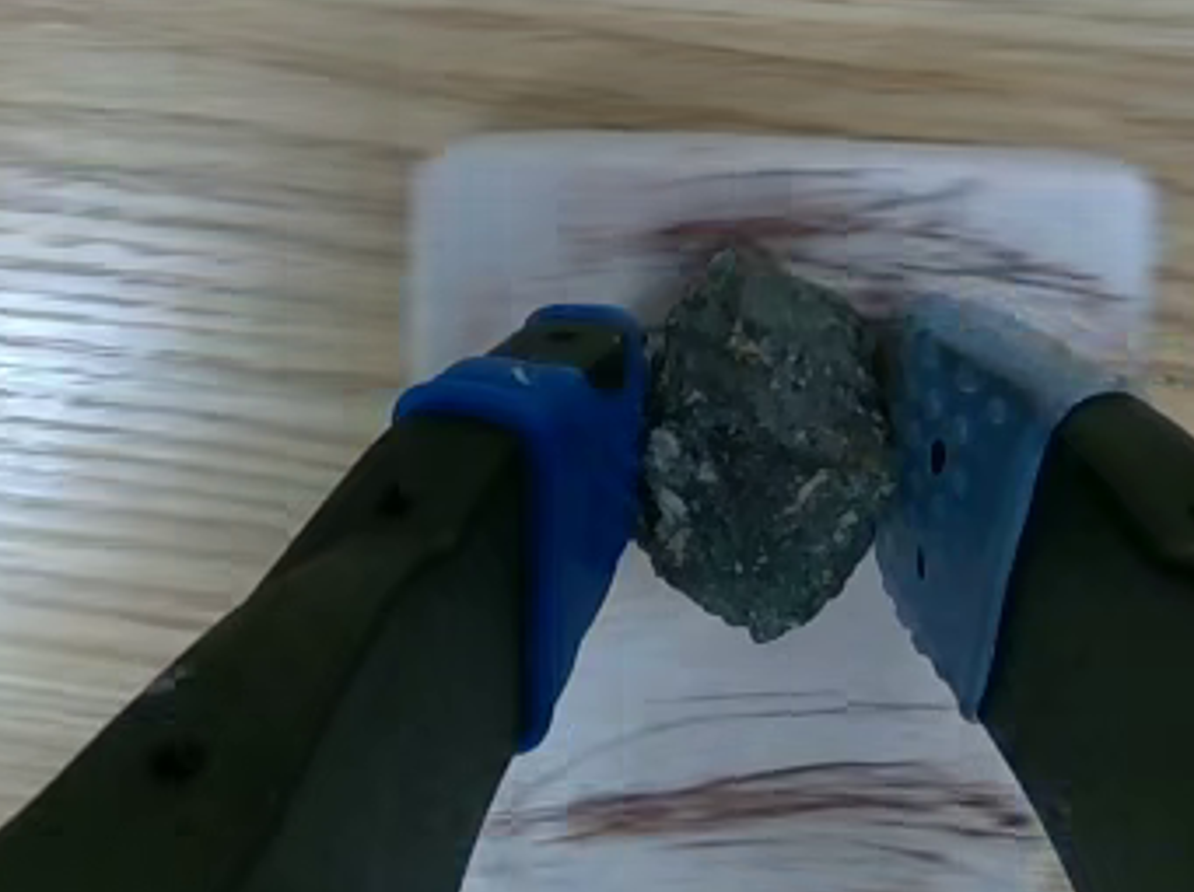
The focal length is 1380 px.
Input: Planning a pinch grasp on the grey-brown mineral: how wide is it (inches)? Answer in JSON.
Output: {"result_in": 0.9}
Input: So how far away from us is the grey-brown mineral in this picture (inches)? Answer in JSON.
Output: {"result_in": 5.1}
